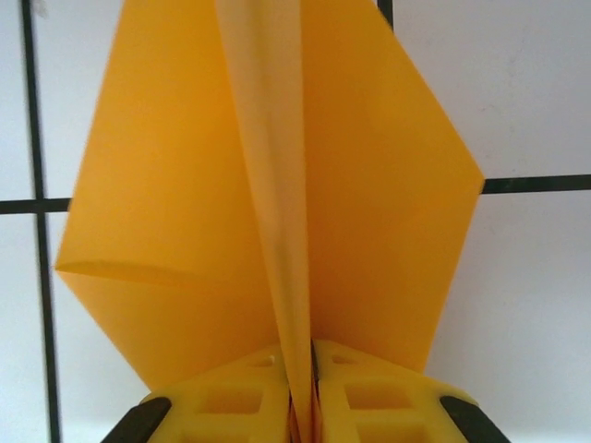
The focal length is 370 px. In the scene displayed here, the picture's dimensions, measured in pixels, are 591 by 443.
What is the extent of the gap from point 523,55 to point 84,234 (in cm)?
12.6

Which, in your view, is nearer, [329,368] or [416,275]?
[329,368]

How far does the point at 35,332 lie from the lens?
0.351ft

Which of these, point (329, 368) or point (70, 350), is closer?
point (329, 368)

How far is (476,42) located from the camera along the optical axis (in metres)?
0.093

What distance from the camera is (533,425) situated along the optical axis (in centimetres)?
9.6

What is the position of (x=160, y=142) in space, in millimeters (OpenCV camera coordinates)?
(-37, -23, 99)

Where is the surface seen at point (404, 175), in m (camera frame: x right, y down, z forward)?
(0.028, -0.013, 0.094)

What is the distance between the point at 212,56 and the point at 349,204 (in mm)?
53

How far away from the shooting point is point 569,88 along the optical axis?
9.1cm

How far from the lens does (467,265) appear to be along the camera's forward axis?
9.6 centimetres

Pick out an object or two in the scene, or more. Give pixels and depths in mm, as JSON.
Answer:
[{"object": "plane", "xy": [379, 202], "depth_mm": 95}]

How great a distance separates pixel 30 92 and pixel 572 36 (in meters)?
0.147

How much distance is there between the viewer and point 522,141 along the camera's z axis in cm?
9.3

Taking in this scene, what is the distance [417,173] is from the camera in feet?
0.308

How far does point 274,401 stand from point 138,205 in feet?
0.216

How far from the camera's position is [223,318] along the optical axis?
101 millimetres

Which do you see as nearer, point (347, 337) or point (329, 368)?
point (329, 368)
